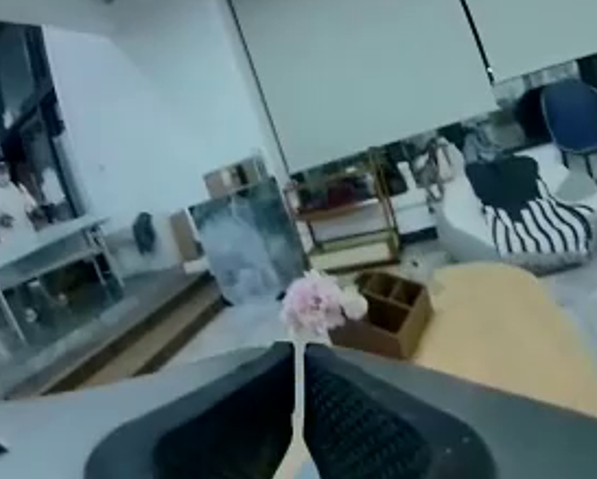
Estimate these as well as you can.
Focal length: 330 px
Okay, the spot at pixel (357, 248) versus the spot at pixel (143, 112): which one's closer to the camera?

spot at pixel (357, 248)

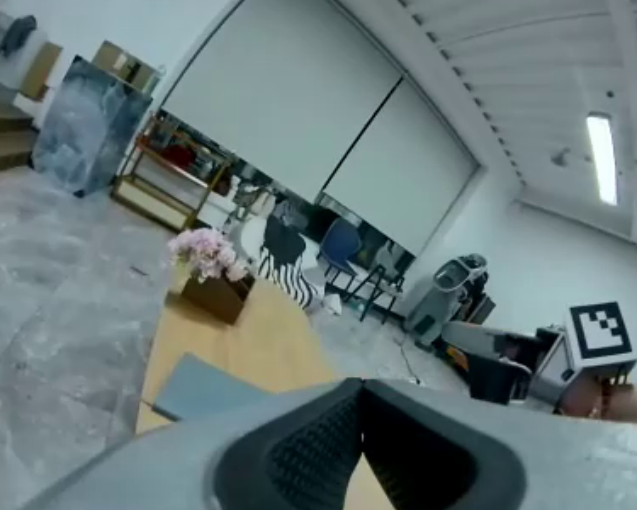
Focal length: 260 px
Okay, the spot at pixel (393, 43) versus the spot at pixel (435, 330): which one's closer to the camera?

spot at pixel (393, 43)

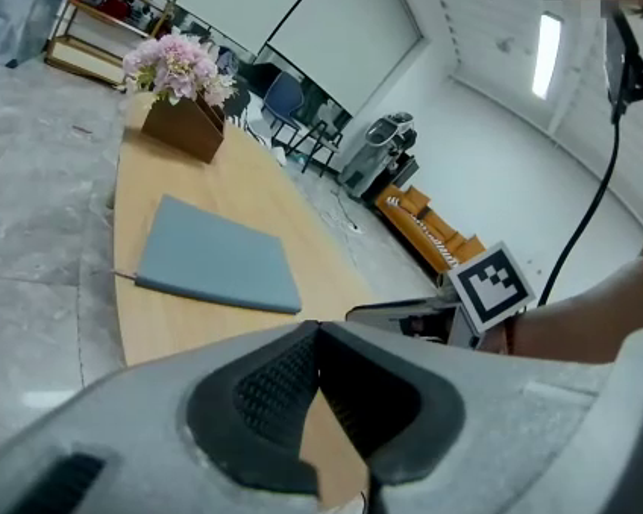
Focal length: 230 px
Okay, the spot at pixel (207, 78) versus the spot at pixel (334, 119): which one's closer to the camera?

spot at pixel (207, 78)

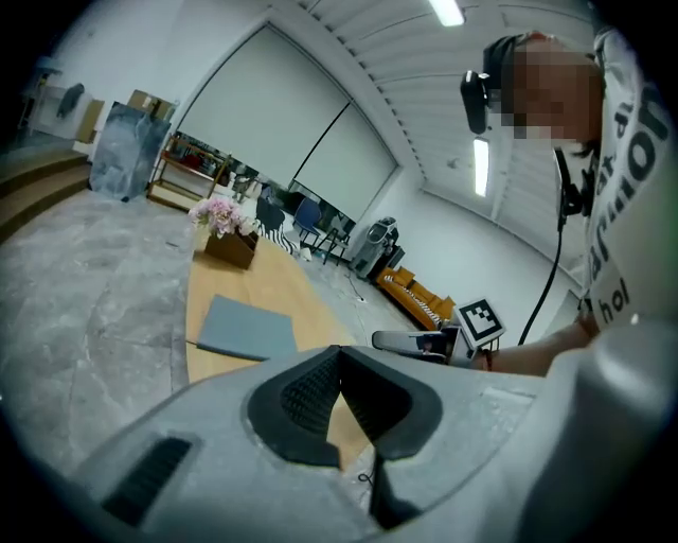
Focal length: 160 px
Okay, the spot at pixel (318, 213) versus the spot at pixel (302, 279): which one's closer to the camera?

spot at pixel (302, 279)

